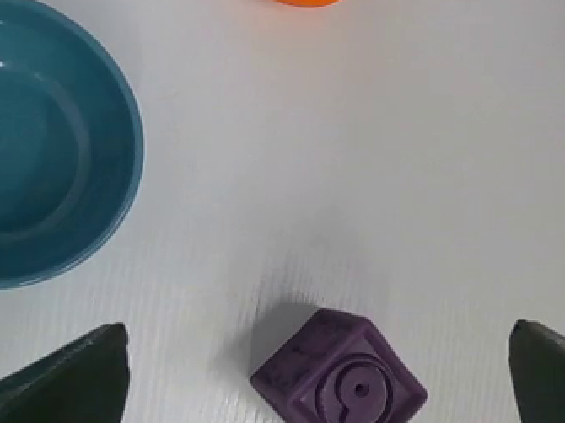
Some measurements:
Taking depth into account, point (301, 7) and point (311, 368) are 19.1 centimeters apart.
Taking depth into account, point (22, 71) and point (380, 240) are 19.7 centimeters apart.
Taking depth into account, point (361, 203) and point (100, 174) are 14.0 centimeters apart.
Point (311, 368) has a depth from the camera of 29.9 centimeters.
The distance between the lens and point (361, 203) is 36.5 centimeters.
Looking through the camera, point (100, 174) is about 30.3 centimeters away.
